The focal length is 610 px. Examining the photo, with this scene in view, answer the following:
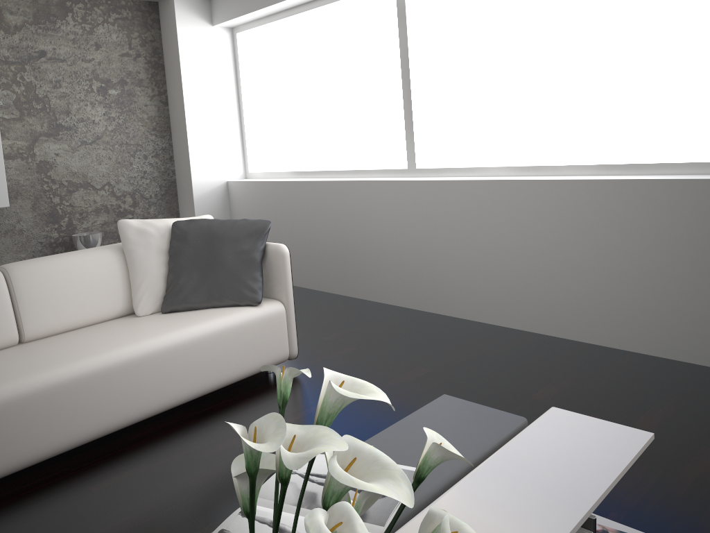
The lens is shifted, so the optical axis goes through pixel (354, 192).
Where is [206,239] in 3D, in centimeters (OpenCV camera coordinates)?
(-77, 24, 317)

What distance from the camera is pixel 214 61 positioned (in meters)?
5.49

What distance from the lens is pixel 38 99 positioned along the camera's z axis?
4.74 metres

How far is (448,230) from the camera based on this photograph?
382cm

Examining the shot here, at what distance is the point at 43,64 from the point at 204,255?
2.67m

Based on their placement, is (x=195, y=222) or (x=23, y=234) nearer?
(x=195, y=222)

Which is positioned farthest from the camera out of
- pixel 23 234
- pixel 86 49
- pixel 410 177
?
pixel 86 49

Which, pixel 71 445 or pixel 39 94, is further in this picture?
pixel 39 94

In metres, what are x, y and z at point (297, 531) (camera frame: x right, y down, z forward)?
(-0.12, 0.73, 1.32)

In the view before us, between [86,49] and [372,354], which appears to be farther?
[86,49]

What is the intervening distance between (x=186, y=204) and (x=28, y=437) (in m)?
3.35

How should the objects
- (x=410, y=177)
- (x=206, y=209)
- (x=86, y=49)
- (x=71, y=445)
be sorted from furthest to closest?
(x=206, y=209), (x=86, y=49), (x=410, y=177), (x=71, y=445)

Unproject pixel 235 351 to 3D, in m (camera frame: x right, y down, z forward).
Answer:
(-0.56, 0.74, 2.87)

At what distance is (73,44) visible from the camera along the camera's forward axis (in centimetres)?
491

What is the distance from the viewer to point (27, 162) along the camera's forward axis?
15.4 ft

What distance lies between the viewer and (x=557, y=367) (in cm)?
294

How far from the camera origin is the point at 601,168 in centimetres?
328

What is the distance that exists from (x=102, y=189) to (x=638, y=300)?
13.5ft

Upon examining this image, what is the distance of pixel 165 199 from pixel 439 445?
489 cm

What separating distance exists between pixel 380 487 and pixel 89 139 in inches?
189

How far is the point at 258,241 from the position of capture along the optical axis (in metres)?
3.14

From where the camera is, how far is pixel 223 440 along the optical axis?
2.46 meters

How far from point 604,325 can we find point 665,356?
1.02 ft
